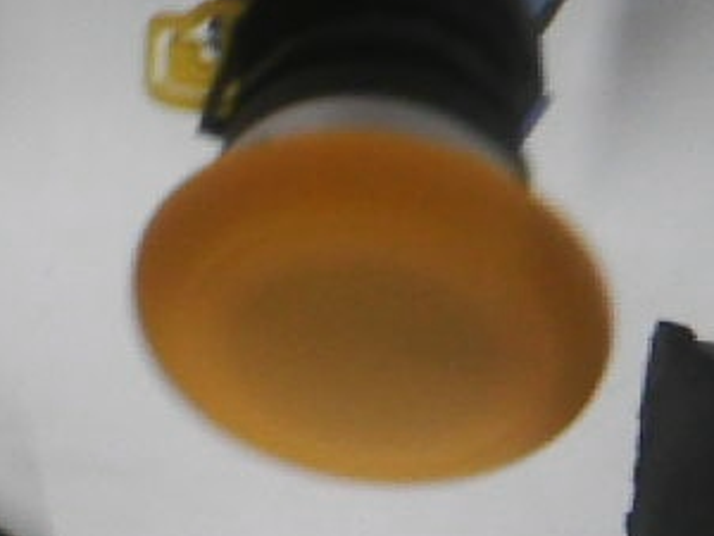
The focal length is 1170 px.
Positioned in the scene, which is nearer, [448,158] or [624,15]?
[448,158]

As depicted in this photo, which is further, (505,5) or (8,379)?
(8,379)

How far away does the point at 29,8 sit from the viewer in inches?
5.98

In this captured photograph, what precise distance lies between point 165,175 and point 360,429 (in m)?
0.078

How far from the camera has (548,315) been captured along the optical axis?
9.3 cm

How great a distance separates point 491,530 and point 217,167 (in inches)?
5.39

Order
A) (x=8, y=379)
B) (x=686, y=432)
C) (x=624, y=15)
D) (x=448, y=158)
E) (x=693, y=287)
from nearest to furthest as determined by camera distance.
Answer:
(x=448, y=158)
(x=686, y=432)
(x=624, y=15)
(x=693, y=287)
(x=8, y=379)

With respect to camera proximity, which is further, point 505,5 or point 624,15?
point 624,15

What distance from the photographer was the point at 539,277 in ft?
0.301

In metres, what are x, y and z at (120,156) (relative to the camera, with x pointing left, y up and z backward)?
(0.034, 0.016, -0.168)

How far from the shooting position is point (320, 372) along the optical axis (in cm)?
9.8

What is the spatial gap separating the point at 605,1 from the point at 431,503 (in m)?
0.101

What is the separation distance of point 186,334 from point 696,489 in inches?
1.89

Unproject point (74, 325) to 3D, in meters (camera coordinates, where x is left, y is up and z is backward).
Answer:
(0.047, -0.010, -0.193)

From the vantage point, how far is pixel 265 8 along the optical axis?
0.384 ft

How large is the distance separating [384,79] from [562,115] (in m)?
0.060

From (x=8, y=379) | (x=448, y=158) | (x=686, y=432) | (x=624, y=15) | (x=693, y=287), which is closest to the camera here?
(x=448, y=158)

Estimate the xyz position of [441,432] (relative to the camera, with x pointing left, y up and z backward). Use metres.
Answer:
(-0.007, -0.014, -0.101)

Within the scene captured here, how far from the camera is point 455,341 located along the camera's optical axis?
9.4cm

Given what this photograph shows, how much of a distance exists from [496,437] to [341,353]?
15 millimetres

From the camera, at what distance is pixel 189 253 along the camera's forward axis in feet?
0.307

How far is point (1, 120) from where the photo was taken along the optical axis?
0.543ft

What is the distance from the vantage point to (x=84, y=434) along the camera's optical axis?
21.3cm
